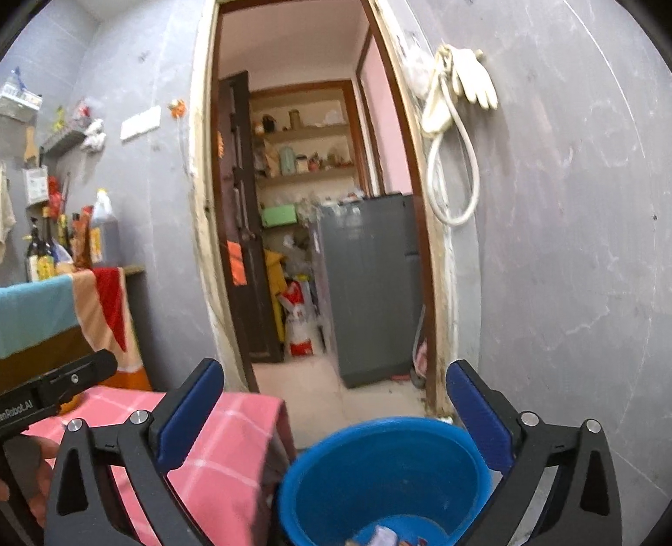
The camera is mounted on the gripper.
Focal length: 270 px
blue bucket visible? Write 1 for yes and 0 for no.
1
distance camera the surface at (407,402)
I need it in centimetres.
Roughly 101.5 cm.
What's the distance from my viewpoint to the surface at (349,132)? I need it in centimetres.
That's 192.4 cm.
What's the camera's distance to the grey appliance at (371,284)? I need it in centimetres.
Its depth is about 114.2 cm.
